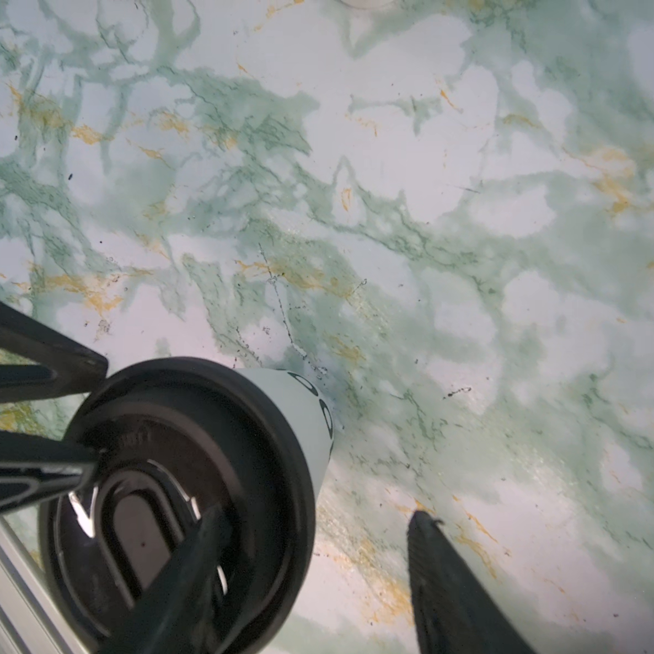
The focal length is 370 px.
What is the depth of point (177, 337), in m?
0.237
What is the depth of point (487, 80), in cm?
19.5
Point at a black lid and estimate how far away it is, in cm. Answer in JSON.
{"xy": [192, 437], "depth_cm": 10.0}
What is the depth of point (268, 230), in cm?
22.4
